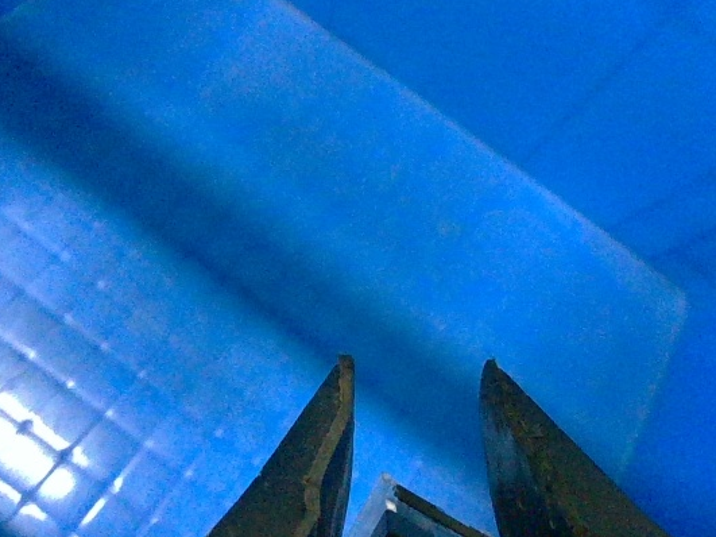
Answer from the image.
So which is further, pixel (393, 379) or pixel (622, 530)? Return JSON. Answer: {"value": "pixel (393, 379)"}
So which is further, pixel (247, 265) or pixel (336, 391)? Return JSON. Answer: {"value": "pixel (247, 265)"}
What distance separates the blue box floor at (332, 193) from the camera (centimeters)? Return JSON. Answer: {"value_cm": 29.6}
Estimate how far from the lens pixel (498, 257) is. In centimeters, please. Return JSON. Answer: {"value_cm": 29.9}
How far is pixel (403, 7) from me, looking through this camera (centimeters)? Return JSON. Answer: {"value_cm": 26.9}
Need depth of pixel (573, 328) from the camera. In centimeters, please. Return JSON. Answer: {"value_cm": 29.3}
